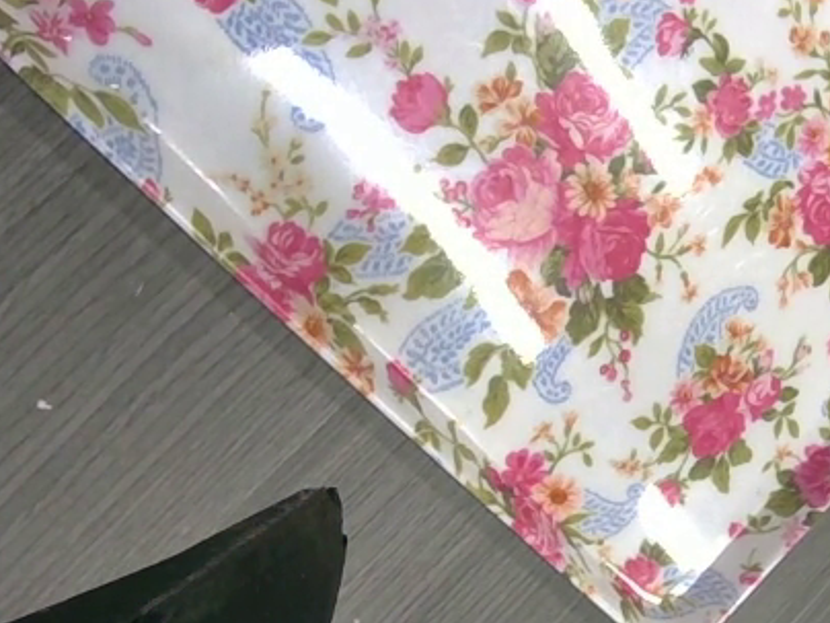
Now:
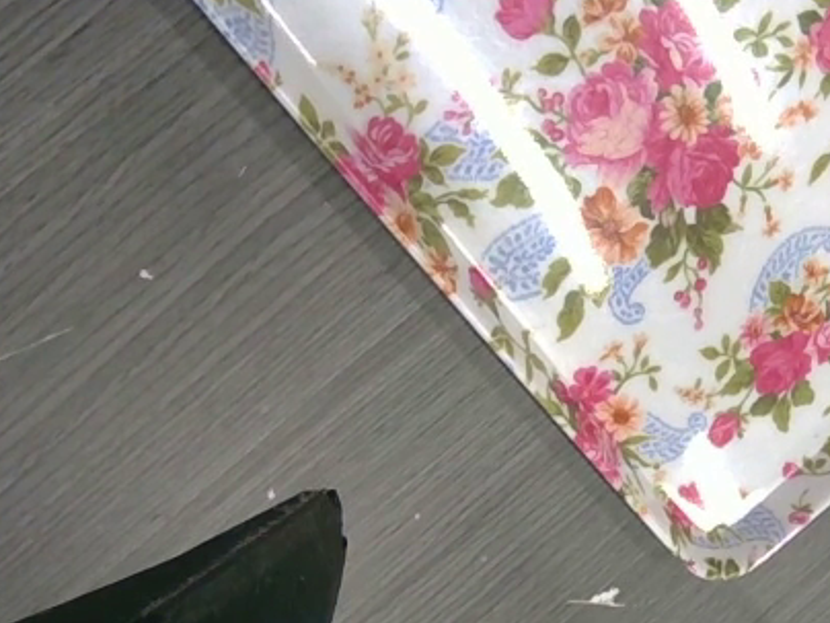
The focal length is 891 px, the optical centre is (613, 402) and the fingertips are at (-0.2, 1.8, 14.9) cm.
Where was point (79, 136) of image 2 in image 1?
out of view
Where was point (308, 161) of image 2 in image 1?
[208, 273]
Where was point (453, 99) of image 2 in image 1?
[354, 198]
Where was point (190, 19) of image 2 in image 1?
[69, 142]
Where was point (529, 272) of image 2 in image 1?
[448, 362]
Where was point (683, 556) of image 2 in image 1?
out of view
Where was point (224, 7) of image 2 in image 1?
[105, 128]
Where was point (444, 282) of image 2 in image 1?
[361, 382]
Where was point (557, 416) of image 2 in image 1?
[491, 504]
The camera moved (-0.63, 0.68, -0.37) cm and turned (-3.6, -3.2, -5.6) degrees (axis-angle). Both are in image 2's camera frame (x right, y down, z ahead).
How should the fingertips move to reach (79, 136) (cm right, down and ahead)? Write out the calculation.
Same point in image 1: out of view, so can't triangulate
Estimated depth ≈ 21.0 cm
Right of the camera ≈ -12.8 cm
Down from the camera ≈ -6.3 cm
From the fingertips = (right, down, depth) - fingertips = (-12.8, -6.3, 21.0) - (-0.2, 1.8, 14.9) = (-12.6, -8.1, 6.1) cm
If I closed now, would that point be between the fingertips? no
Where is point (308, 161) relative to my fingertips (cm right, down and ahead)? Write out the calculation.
Same point in image 1: (208, 273)
Lens distortion: small
Corrected for the turn = (208, 273) rotated by (3.6, 3.2, 5.6) degrees = (279, 183)
Shift in x = 279 - 308 = -29 px
Pixels from centre = 279 - 613 = -334 px
Depth = (focal length * move right - pixels from centre * move ahead) / shift = (891 * (-0.63) - (-334) * (-0.37)) / (-29) = (-561.33 - 123.58) / (-29) = -684.91 / (-29) = 23.6 cm
Right of the camera = (x - centre x) * depth / focal length = (308 - 613) * 23.6 / 891 = -8.1 cm
Down from the camera = (y - centre y) * depth / focal length = (161 - 402) * 23.6 / 891 = -6.4 cm
From the fingertips = (right, down, depth) - fingertips = (-8.1, -6.4, 23.6) - (-0.2, 1.8, 14.9) = (-7.9, -8.2, 8.7) cm
If I closed now, would that point be between the fingertips? no
